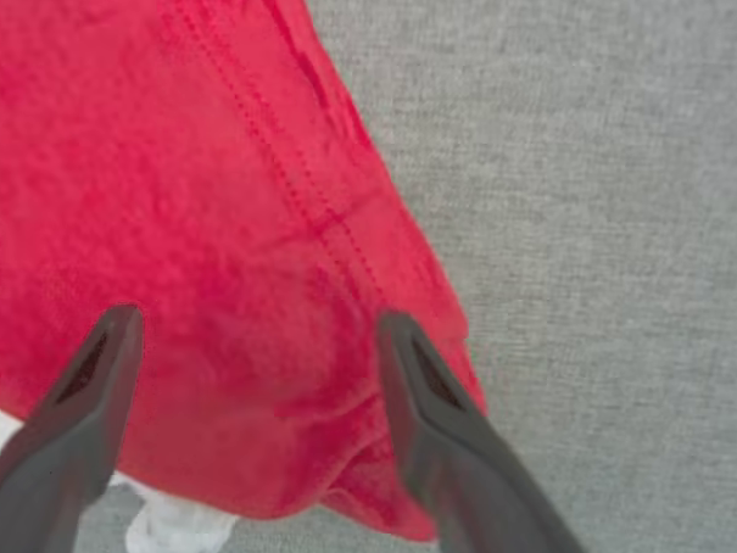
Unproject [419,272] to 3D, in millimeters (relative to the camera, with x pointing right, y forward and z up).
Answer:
(11, 141, 1)

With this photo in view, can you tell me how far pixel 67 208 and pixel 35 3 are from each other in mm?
46

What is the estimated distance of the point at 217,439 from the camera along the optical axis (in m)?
0.134

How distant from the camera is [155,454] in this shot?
131 mm

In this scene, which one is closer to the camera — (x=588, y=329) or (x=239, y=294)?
(x=239, y=294)

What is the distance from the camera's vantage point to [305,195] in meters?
0.130

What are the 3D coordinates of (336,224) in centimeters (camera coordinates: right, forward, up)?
(-0.7, 13.3, 1.1)

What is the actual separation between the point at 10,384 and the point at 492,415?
118mm

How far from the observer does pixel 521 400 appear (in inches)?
6.19

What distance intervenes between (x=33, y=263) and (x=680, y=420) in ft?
0.527

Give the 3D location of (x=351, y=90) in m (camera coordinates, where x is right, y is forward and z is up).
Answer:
(-0.004, 0.135, 0.042)

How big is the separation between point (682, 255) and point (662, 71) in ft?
0.138

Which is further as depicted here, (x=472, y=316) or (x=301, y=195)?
(x=472, y=316)

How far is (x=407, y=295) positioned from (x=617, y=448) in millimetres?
68

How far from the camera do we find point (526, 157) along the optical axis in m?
0.144

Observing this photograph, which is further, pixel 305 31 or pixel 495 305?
pixel 495 305

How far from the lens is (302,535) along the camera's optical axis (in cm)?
15.6

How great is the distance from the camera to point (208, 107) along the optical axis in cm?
12.5

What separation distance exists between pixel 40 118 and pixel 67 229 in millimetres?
26

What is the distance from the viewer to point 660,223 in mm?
152

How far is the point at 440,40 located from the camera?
0.136 m
